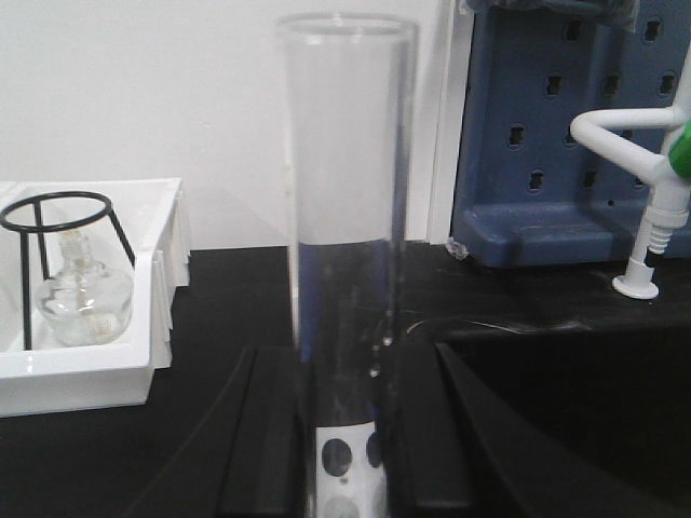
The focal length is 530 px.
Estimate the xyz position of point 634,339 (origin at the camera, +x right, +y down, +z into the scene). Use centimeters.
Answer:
(27.1, 8.8, 50.8)

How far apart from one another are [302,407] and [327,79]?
55 mm

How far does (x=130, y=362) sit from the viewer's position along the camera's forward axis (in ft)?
1.223

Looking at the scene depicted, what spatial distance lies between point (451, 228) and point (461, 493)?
60.8 cm

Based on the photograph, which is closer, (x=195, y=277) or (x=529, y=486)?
(x=529, y=486)

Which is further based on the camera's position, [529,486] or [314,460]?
[314,460]

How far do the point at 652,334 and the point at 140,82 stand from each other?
0.573 meters

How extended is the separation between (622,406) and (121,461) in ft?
1.242

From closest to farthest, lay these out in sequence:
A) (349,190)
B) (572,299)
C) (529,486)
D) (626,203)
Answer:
1. (529,486)
2. (349,190)
3. (572,299)
4. (626,203)

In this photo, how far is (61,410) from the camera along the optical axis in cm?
40.9

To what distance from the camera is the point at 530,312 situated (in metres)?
0.538

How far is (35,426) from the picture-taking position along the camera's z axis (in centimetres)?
39.5

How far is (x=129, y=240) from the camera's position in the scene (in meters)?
0.534

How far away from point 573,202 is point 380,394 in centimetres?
63.4

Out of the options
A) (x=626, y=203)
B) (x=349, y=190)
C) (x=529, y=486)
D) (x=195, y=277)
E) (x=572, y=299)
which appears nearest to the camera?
(x=529, y=486)

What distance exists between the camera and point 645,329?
1.713 feet

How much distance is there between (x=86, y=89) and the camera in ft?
1.853

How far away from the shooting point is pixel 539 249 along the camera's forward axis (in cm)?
58.7

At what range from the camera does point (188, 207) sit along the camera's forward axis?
63.9cm

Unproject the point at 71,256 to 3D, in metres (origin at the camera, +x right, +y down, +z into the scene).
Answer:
(-0.225, 0.009, 0.443)

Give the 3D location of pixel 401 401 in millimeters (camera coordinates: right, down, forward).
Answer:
(10, 27, 93)

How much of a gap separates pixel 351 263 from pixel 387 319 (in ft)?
0.048
